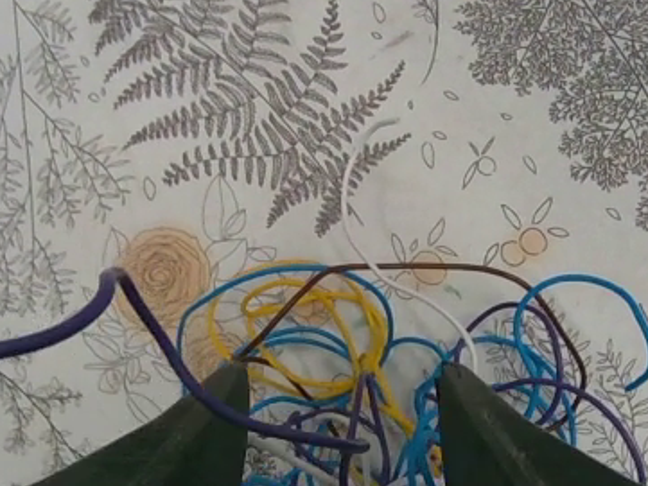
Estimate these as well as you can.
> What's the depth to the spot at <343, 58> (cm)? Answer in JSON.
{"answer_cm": 26.9}
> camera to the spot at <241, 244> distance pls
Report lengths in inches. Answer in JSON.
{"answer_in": 10.2}
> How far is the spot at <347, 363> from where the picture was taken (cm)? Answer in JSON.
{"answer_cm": 24.1}
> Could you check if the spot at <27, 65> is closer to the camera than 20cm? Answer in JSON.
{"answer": false}
